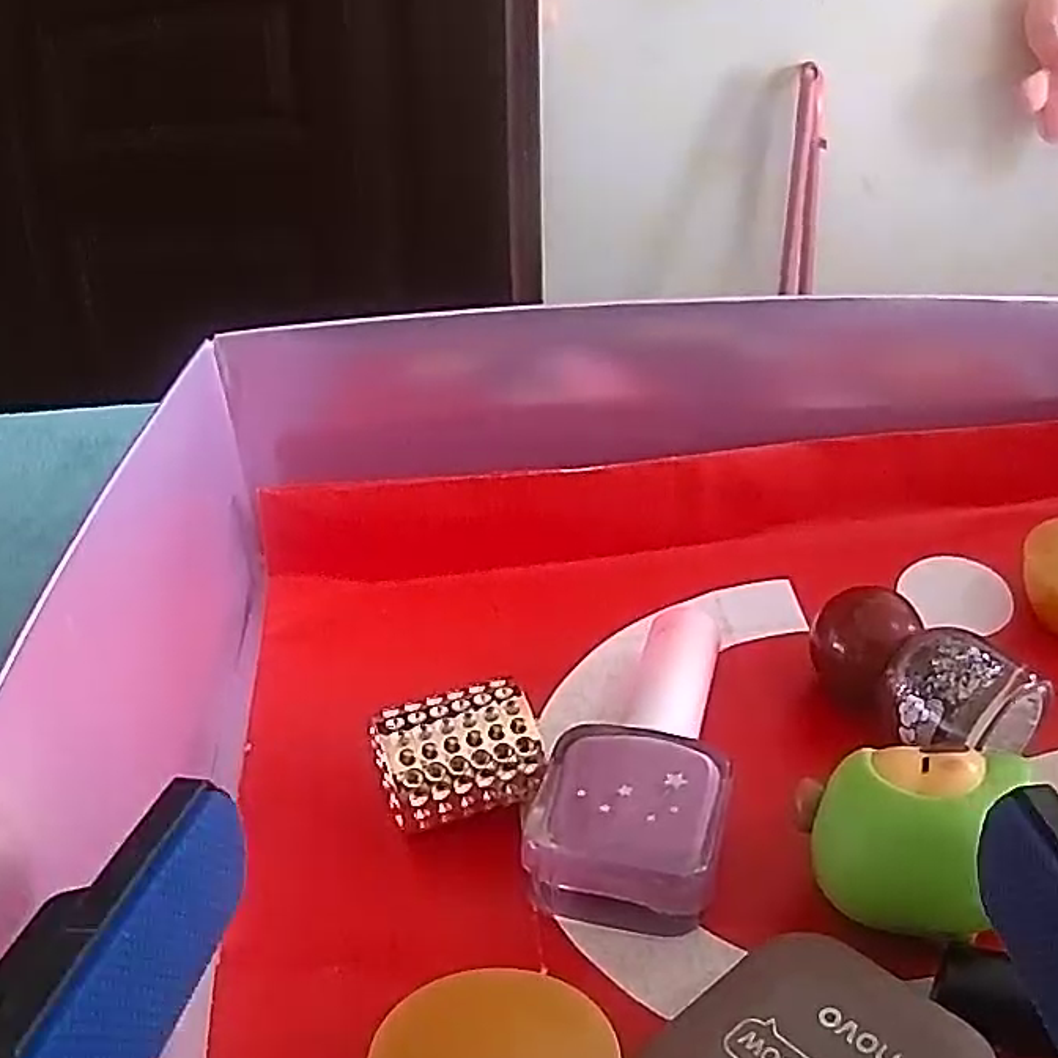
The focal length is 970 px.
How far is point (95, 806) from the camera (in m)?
0.141
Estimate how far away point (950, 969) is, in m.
0.144
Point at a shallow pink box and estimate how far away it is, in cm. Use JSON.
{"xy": [65, 608], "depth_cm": 14.4}
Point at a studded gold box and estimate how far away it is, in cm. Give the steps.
Pixel: (458, 765)
Endpoints: (380, 777), (540, 733)
Size in the image = sqrt((540 - 380)^2 + (777 - 733)^2) = 166 px
Real size: about 3.2 cm
Distance from the camera = focal length * real size / size in the image = 970 * 3.2 / 166 = 18.7 cm
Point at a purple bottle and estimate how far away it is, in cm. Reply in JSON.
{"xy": [627, 836], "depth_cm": 16.5}
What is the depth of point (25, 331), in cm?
106.1
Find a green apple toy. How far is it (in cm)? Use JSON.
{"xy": [907, 836], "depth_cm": 14.9}
